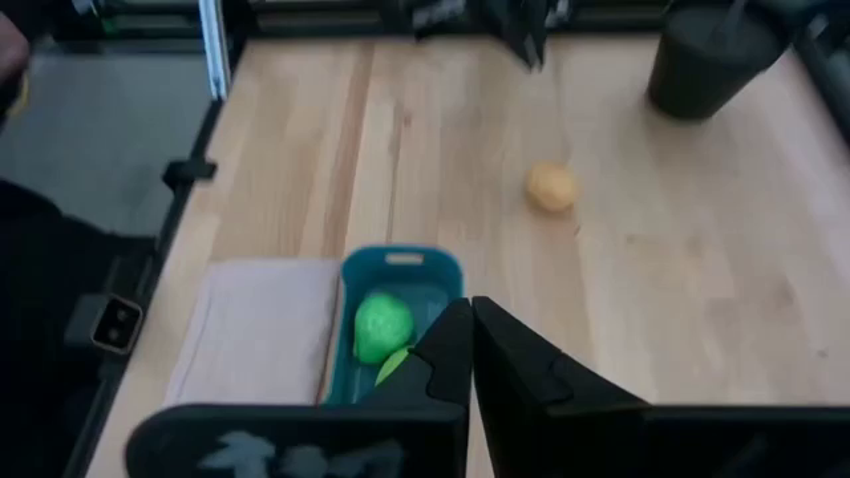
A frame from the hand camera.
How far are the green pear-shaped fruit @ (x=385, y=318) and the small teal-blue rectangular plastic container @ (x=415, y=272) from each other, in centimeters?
5.7 centimeters

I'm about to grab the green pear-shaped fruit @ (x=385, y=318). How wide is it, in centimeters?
4.6 centimeters

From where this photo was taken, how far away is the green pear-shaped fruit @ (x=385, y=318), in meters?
0.342 meters

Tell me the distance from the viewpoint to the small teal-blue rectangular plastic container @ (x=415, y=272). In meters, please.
0.383 meters

